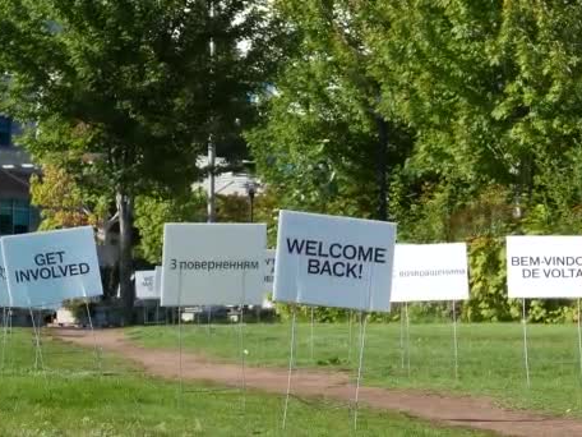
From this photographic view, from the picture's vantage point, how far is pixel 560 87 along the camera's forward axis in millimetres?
36621

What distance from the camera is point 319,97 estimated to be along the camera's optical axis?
4915 centimetres

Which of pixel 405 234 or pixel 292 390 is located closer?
pixel 292 390

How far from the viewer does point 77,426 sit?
14671mm

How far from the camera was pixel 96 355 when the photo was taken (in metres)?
26.9

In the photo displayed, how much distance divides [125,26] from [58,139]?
14.8 feet

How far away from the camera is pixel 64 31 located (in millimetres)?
41536

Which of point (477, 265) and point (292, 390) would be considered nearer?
point (292, 390)

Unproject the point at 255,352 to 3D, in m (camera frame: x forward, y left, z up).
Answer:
(26.82, 0.61, -2.32)

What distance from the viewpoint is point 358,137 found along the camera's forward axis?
50.3 meters

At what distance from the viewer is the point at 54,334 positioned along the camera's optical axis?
38.5 metres

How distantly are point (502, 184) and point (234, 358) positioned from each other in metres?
17.4

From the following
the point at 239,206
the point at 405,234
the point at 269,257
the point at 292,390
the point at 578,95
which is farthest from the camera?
the point at 239,206

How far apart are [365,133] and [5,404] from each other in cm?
3406

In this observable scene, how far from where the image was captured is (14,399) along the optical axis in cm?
1699

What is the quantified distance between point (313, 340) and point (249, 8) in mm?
17165

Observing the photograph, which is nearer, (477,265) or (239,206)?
(477,265)

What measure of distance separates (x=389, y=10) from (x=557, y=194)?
719cm

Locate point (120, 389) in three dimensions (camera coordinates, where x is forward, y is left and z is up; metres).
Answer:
(18.16, 2.00, -2.00)

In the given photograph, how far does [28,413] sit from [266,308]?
34264 mm

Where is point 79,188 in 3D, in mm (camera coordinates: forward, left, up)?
(46039, 6286, 893)

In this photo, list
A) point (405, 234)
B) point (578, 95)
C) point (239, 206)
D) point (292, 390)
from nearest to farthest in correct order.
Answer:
point (292, 390), point (578, 95), point (405, 234), point (239, 206)

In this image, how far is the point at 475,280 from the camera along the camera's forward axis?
1488 inches
